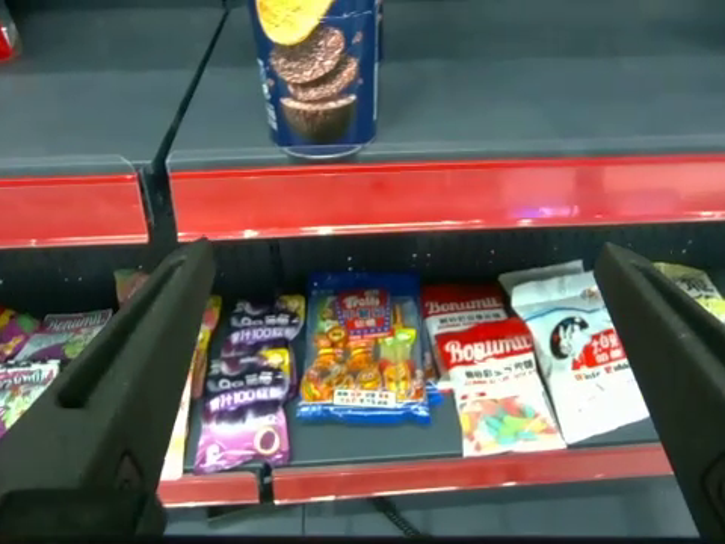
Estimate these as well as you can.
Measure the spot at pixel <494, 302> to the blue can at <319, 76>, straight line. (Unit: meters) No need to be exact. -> 0.52 m
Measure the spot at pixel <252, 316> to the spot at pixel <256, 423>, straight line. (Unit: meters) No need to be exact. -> 0.17 m
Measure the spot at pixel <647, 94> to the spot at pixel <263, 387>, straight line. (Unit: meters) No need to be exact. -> 0.51 m
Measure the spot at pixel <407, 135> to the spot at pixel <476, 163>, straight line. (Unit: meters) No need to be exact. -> 0.05 m
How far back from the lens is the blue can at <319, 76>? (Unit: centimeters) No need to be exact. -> 26 cm
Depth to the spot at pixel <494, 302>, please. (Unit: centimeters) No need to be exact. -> 71 cm
